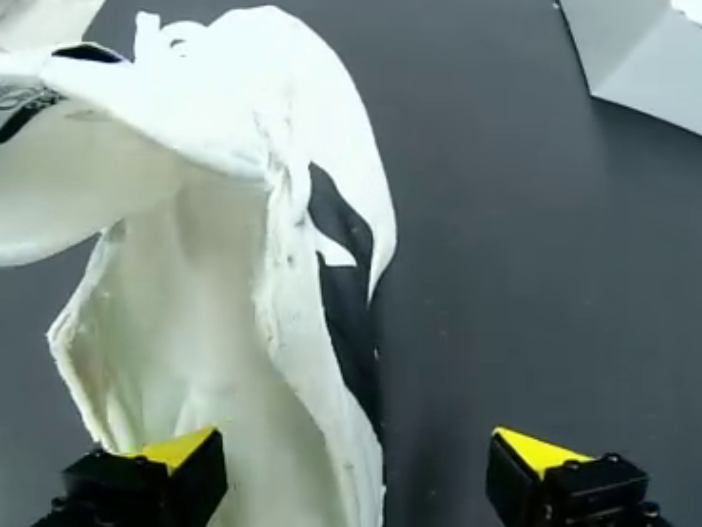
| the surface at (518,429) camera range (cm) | 18 |
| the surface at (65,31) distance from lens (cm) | 25 |
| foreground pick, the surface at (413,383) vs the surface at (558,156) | surface at (413,383) |
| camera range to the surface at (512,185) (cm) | 21 |
